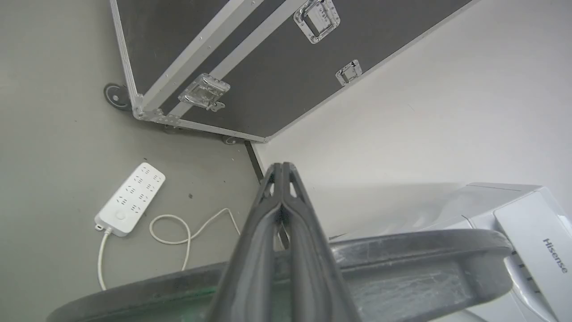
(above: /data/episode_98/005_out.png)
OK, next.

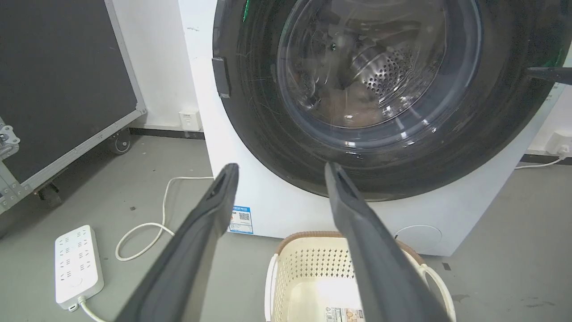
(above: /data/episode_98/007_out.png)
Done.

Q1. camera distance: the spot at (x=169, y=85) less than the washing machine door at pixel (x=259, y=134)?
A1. No.

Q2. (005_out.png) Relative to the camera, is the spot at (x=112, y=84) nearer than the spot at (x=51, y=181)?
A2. No.

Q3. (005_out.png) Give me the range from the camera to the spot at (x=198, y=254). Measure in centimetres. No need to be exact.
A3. 74 cm.

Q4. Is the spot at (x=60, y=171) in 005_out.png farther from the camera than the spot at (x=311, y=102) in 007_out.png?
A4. Yes.

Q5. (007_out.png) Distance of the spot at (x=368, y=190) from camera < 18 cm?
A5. No.

